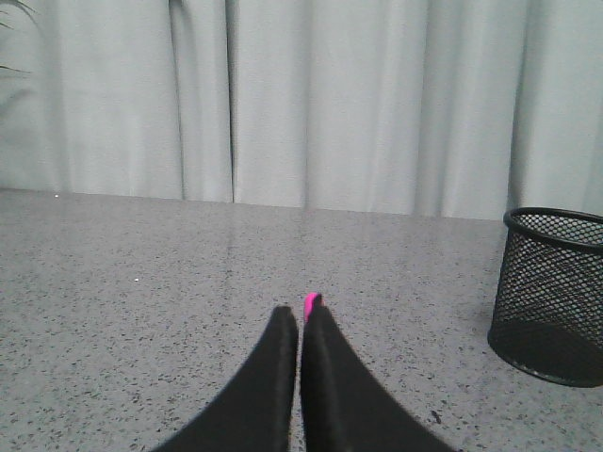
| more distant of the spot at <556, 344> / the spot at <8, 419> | The spot at <556, 344>. |
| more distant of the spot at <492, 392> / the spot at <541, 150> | The spot at <541, 150>. |
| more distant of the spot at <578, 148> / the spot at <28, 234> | The spot at <578, 148>. |
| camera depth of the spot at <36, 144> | 652 millimetres. |
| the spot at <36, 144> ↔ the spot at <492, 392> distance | 640 millimetres. |
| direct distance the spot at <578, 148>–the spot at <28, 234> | 691 millimetres. |
